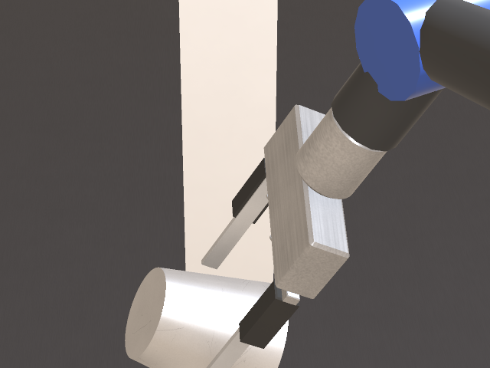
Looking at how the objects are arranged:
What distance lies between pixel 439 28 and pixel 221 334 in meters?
0.276

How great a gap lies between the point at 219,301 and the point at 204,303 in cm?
1.1

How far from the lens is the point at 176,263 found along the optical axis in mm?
2691

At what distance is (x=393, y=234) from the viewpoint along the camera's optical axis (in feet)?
9.091

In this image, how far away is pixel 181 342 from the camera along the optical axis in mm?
911

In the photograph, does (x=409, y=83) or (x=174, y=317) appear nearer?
(x=409, y=83)

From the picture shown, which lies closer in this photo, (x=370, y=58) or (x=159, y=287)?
(x=370, y=58)

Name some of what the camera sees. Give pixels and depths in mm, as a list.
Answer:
- cup [194, 320]: 912 mm

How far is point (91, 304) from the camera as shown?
8.488 feet

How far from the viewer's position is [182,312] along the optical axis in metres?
0.910

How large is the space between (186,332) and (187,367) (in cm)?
2.5

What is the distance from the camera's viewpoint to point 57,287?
8.623 ft

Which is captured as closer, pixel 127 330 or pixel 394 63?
pixel 394 63

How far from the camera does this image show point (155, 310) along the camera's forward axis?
3.011 feet

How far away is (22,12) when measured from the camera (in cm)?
355.5

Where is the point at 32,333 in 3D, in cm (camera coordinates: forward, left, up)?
(251.8, 36.4, -25.6)

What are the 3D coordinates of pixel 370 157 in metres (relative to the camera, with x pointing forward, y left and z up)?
(0.820, -0.070, 0.015)

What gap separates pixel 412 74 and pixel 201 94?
0.736 meters
